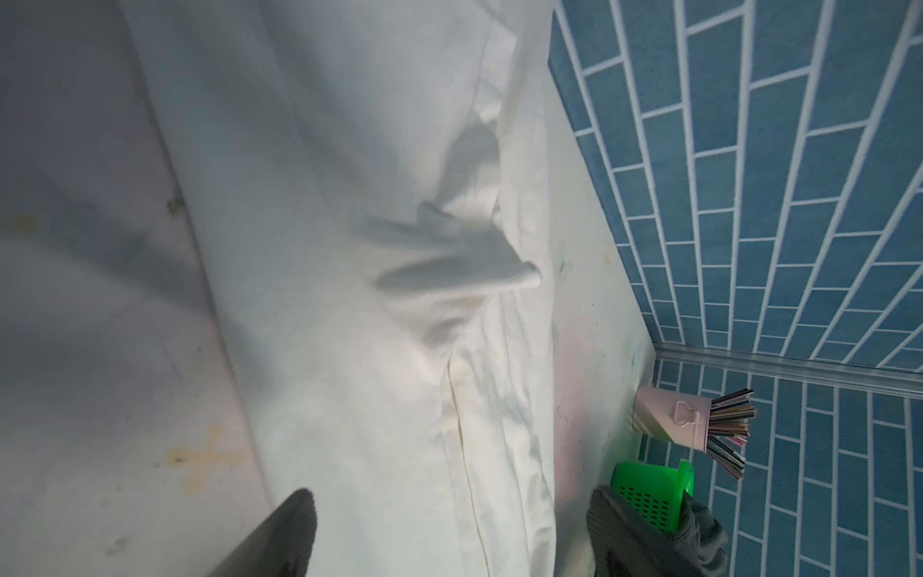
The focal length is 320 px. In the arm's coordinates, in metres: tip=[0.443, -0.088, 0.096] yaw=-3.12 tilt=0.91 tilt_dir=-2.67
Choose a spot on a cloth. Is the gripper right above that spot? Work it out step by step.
Cloth: at (351, 121)
Spot straight below the gripper: (306, 420)
Gap right in the picture ≈ 0.026 m
Gap up in the picture ≈ 0.127 m
Picture right, in the arm's axes = (cos(yaw), sin(yaw)) = (cos(-3.12), sin(-3.12)) = (-1.000, -0.022)
Picture up, in the arm's axes = (-sin(yaw), cos(yaw)) = (0.022, -1.000)
Move = gap right × picture right + gap up × picture up = 0.026 × (-1.000, -0.022) + 0.127 × (0.022, -1.000) = (-0.023, -0.128) m
New position = tip + move = (0.443, -0.088) + (-0.023, -0.128) = (0.420, -0.216) m
Length of the move = √((-0.023)² + (-0.128)²) = 0.130 m
Lined up (within 0.02 m)? 0.130 ≥ 0.02, so no
